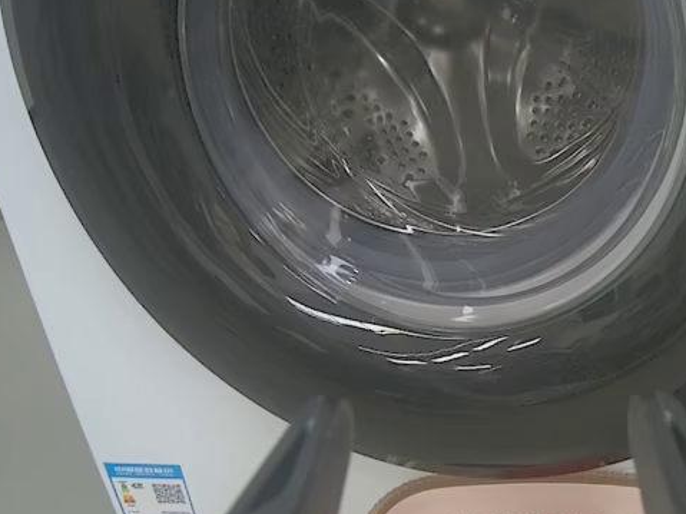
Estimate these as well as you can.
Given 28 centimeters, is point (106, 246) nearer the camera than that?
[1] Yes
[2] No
2

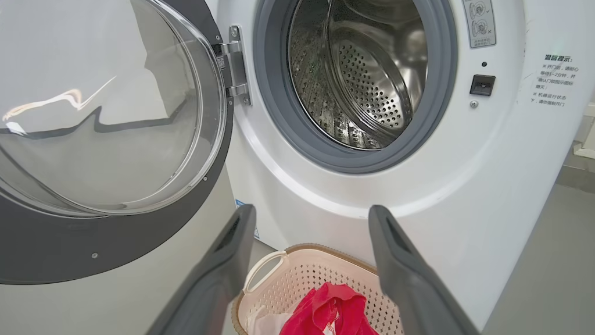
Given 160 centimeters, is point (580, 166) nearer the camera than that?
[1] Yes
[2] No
1

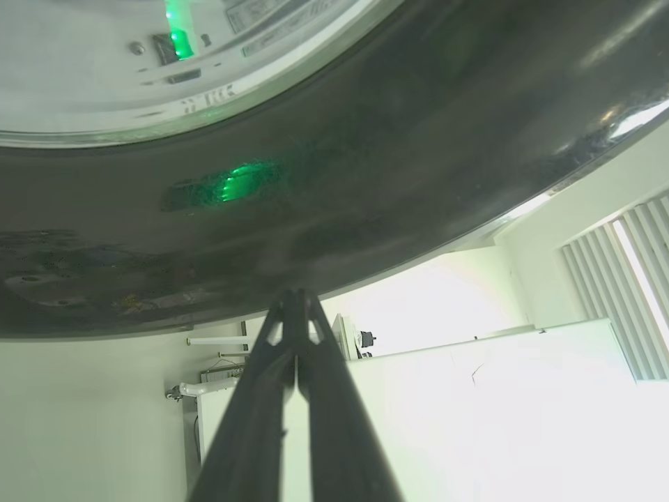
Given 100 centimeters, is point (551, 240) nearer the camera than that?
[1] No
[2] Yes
1

